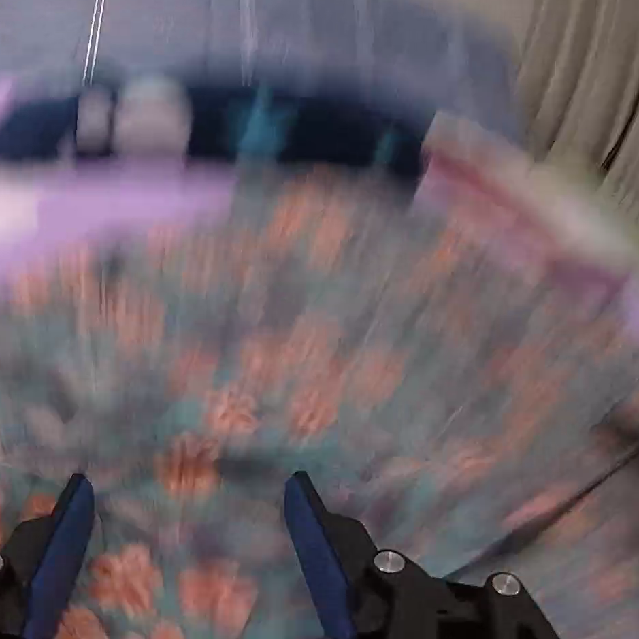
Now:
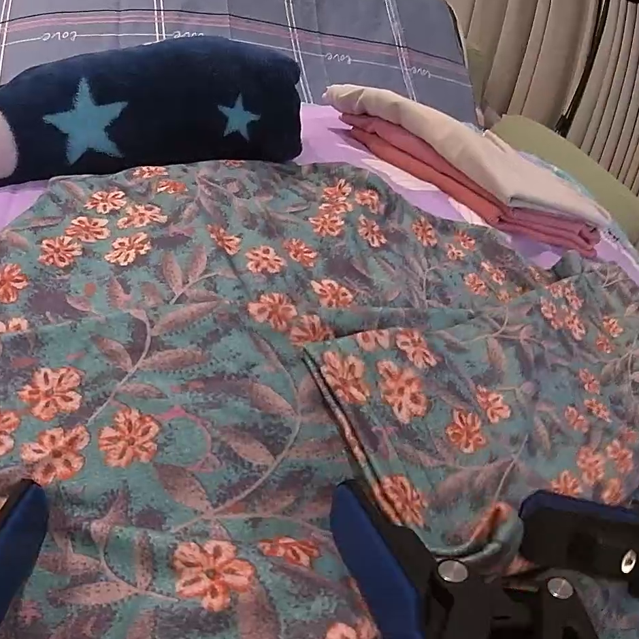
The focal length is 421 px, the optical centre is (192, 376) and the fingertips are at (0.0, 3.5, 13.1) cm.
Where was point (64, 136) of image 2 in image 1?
[240, 128]
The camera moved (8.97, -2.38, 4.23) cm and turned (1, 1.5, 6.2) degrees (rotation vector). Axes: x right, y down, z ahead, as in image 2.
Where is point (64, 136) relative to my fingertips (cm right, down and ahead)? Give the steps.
In image 1: (240, 128)
Lens distortion: too large to triangulate
Estimated depth ≈ 22.6 cm
Right of the camera ≈ -8.1 cm
Down from the camera ≈ -15.2 cm
Offset = (right, down, depth) − fingertips = (-8.1, -15.2, 22.6) − (0.0, 3.5, 13.1) = (-8.1, -18.7, 9.5) cm
Between the fingers? no
